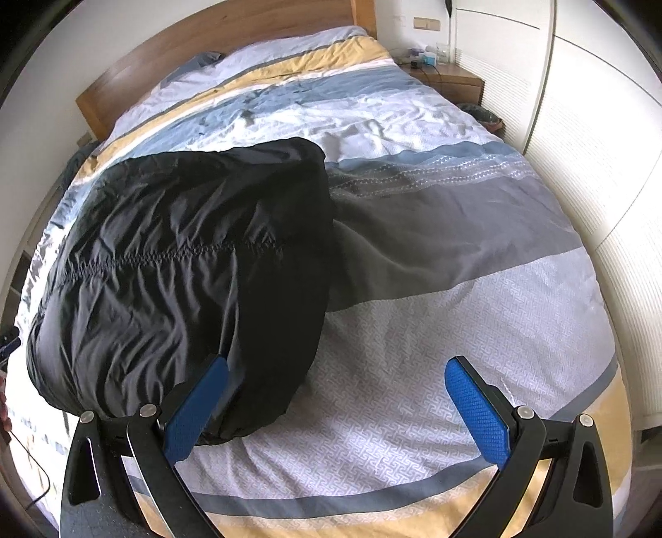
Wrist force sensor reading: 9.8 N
Of the two, the spot at 483,222 and the bedside table at 451,79, which is closest to the camera?
=> the spot at 483,222
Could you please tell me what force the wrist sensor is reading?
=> The wrist force sensor is reading 9.8 N.
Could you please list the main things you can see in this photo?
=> Bed, headboard, nightstand, black fabric item, white wardrobe
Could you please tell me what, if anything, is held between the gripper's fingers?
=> Nothing; the gripper is open
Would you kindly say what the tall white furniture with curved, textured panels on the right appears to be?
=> A wardrobe
Note to self: check how much farther the spot at 452,244 is from the camera than the spot at 435,459.
=> 101 mm
How far off is the spot at 312,452 from whoever took this picture?
=> 180 mm
